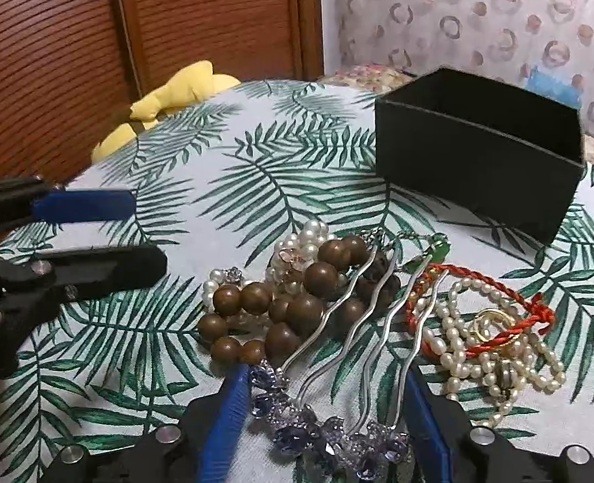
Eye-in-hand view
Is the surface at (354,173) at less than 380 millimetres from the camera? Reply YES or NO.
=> YES.
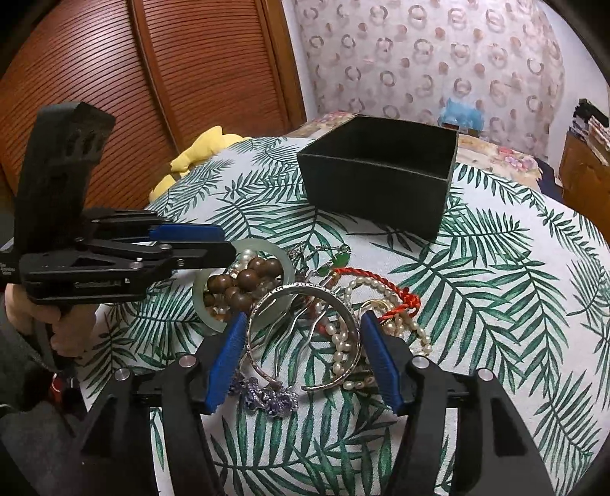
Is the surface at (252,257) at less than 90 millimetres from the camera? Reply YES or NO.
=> NO.
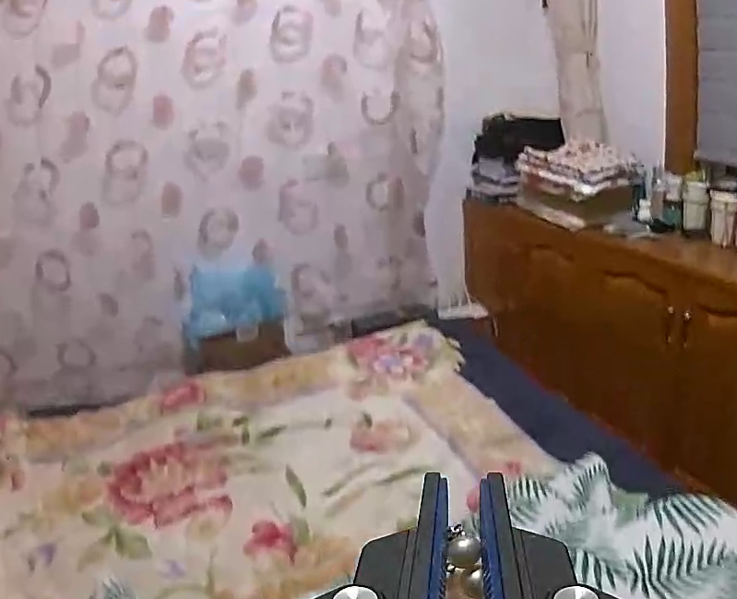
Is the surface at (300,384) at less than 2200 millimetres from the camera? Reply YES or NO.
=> YES.
